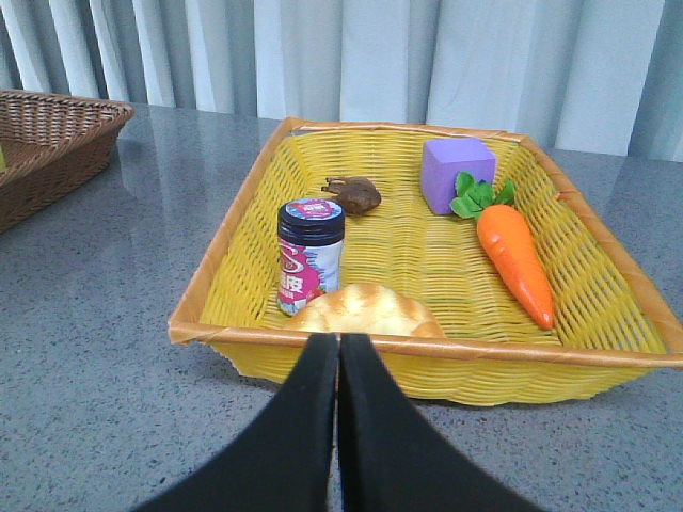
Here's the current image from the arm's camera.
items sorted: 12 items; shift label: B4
Input: distance from camera to the yellow wicker tray at pixel <404, 360> (centimeters)?
Output: About 28.6cm
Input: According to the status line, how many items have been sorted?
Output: 12 items
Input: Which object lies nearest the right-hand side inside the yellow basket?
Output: A toy carrot
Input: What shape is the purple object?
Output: It is shaped like a cube.
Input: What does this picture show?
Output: A yellow basket on a grey speckled surface holds a toy carrot, a purple block, a jar-like container and a few other items, with a dark gripper part in the foreground and part of a brown basket at the left.
